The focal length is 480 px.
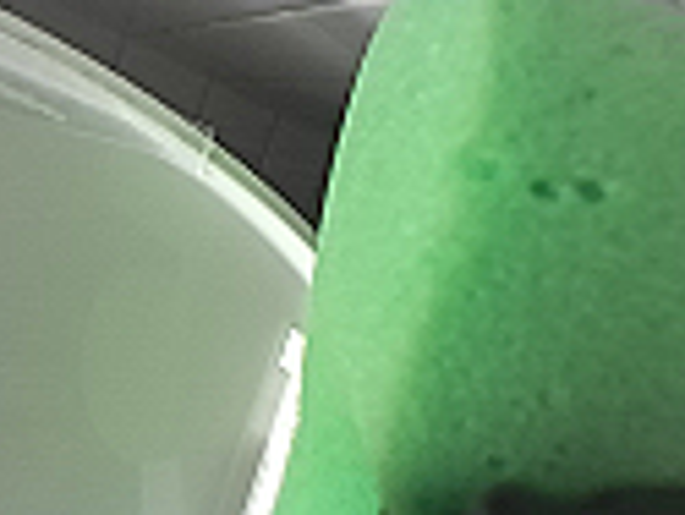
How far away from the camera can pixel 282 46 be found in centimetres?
31.5

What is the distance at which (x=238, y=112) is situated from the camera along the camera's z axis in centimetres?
49.6

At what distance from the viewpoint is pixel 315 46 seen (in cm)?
29.1

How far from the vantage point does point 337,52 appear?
29.0 cm
